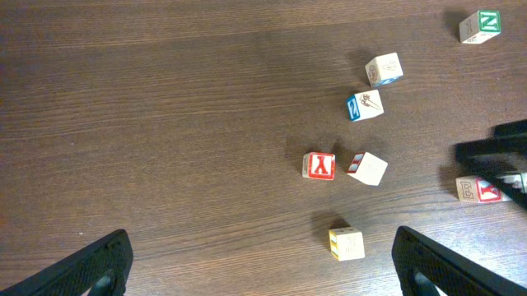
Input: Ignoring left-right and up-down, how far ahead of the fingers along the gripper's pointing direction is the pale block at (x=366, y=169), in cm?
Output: roughly 20.3 cm
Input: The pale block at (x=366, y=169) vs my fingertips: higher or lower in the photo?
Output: higher
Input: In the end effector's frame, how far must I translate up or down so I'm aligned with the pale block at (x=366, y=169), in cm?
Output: down: 9.0 cm
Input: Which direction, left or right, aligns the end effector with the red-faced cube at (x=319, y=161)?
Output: right
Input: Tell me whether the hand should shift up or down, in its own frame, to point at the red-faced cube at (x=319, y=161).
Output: down
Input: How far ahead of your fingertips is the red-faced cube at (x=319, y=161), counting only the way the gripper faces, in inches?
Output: roughly 8.0 in
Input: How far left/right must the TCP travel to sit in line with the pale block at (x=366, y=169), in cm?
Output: right: 12.2 cm
